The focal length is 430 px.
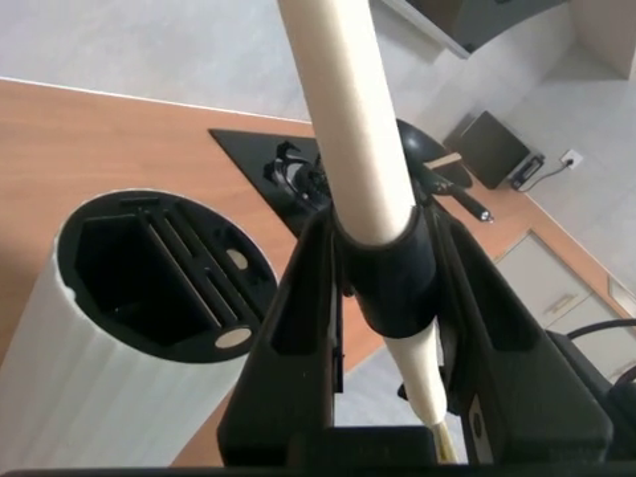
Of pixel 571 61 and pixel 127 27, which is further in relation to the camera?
pixel 571 61

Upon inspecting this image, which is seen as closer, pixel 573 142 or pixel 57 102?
pixel 57 102

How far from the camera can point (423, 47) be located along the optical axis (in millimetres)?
1149

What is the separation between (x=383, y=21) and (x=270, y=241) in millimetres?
641

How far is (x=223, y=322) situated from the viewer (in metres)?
0.254

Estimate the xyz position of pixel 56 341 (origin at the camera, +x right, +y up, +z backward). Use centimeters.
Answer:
(-13.3, -5.3, -22.8)

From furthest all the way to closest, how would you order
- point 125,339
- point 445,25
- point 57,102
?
point 445,25 > point 57,102 > point 125,339

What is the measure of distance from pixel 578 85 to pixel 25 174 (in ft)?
6.220

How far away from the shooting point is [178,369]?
210 millimetres

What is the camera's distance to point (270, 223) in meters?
0.717

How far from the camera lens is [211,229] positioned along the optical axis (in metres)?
0.301

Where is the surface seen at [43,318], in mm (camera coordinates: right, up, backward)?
(-143, -42, -235)

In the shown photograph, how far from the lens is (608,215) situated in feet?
5.319

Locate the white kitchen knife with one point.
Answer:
(353, 146)

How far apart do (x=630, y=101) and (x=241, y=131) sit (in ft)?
5.143

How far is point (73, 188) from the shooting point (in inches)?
20.87

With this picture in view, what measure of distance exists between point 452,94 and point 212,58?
93.1 cm

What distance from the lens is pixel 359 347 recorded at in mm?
576
